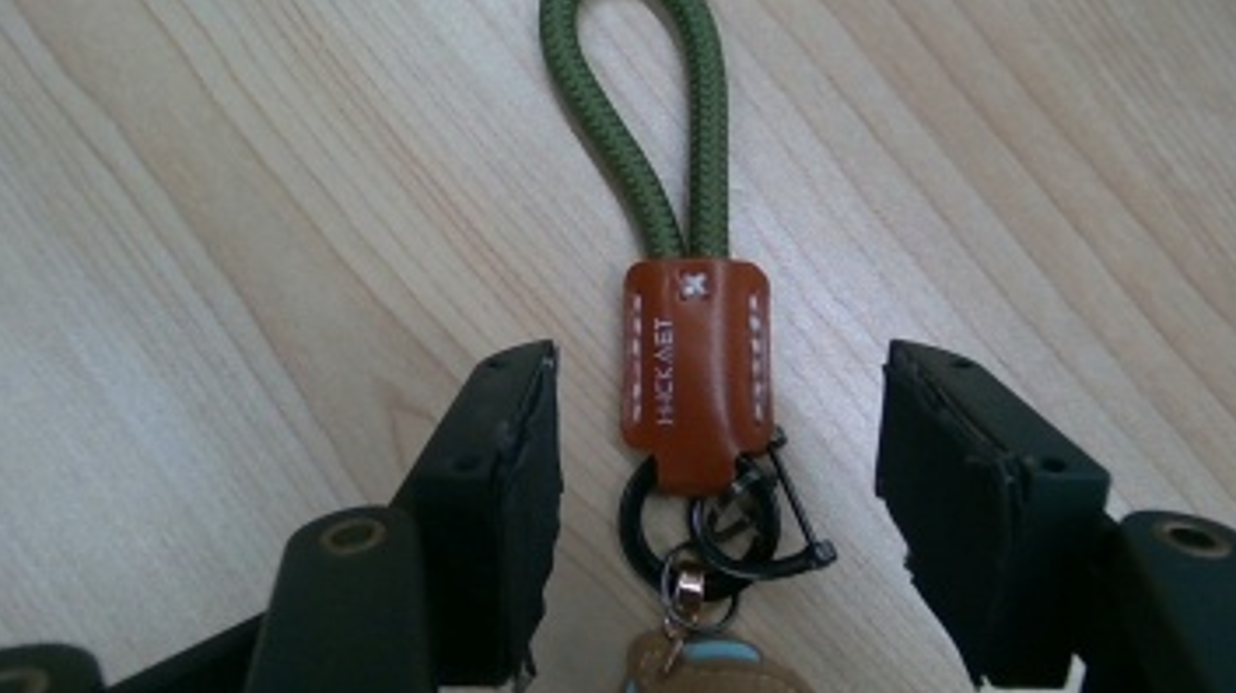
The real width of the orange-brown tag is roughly 0.024 m.
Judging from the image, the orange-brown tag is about 0.039 m long.
